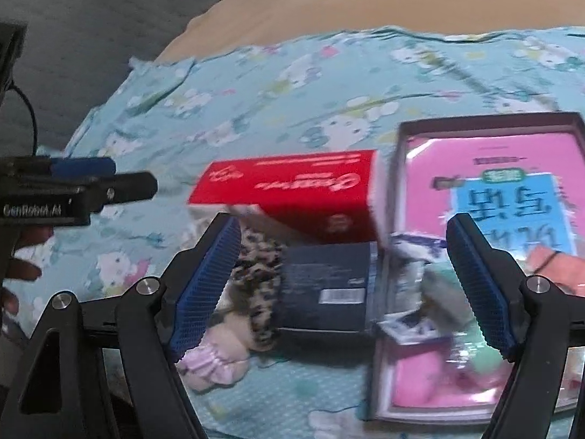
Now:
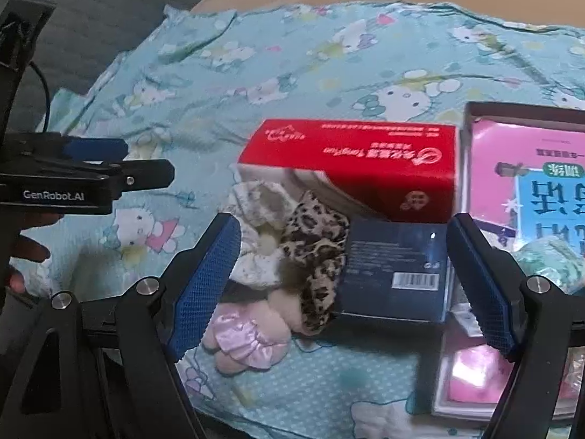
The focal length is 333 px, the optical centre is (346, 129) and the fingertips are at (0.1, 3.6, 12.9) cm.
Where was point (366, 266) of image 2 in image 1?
[298, 285]
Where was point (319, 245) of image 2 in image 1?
[253, 270]
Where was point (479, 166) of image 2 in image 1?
[414, 183]
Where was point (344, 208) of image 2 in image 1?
[281, 235]
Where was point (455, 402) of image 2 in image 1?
[401, 408]
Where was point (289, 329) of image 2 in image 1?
[245, 347]
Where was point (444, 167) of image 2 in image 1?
[361, 190]
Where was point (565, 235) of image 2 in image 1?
[506, 239]
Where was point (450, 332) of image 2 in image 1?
[382, 341]
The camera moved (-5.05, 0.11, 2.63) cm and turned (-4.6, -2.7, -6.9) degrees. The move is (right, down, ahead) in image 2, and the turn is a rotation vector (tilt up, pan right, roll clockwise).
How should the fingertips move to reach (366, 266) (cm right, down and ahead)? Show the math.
Match in image 1: (298, 285)
Lens distortion: too large to triangulate
Estimated depth ≈ 21.1 cm
Right of the camera ≈ 1.3 cm
Down from the camera ≈ 9.2 cm
Offset = (right, down, depth) - fingertips = (1.3, 9.2, 21.1) - (0.1, 3.6, 12.9) = (1.2, 5.6, 8.2) cm
Would the fingertips close on that exact spot? no
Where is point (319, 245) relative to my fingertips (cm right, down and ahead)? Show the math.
Match in image 1: (253, 270)
Lens distortion: too large to triangulate
Estimated depth ≈ 20.7 cm
Right of the camera ≈ -1.8 cm
Down from the camera ≈ 7.6 cm
Offset = (right, down, depth) - fingertips = (-1.8, 7.6, 20.7) - (0.1, 3.6, 12.9) = (-1.9, 4.0, 7.8) cm
Would the fingertips close on that exact spot? no
